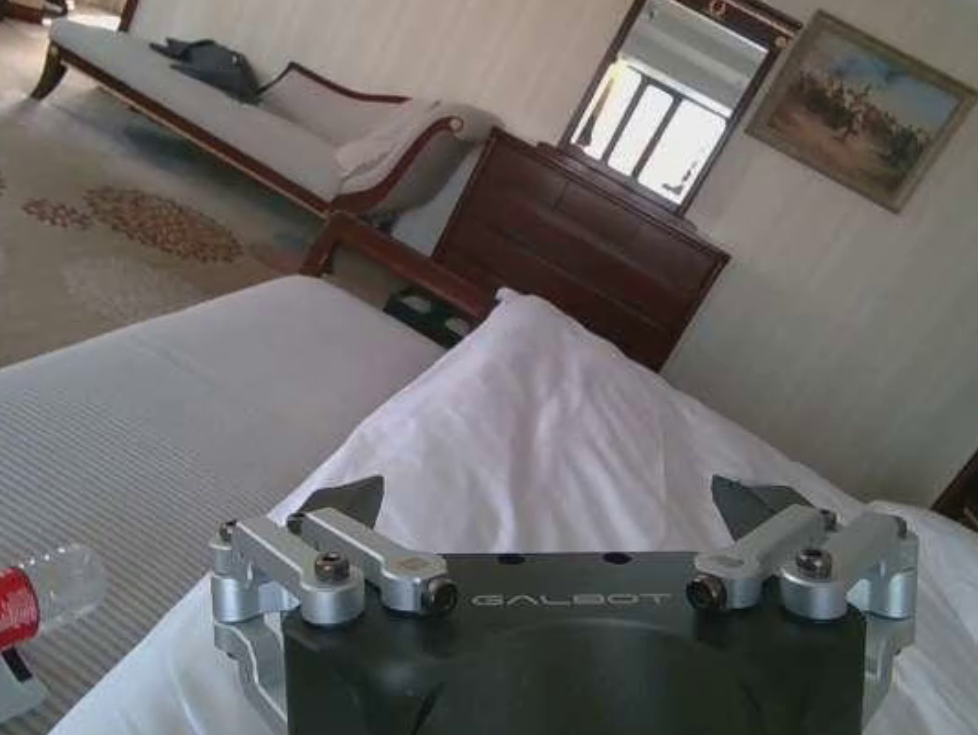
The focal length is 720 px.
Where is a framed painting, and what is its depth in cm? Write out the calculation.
Position in the image: (856, 109)
Edges: (783, 69), (938, 152)
Apparent size = √((938 − 783)² + (152 − 69)²) = 176 px
Real size ≈ 80.2 cm
Depth = focal length × real size ÷ apparent size = 720 × 80.2 ÷ 176 = 328.1 cm
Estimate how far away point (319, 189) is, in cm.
308.4
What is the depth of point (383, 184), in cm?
300.4
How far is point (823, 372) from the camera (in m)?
3.57
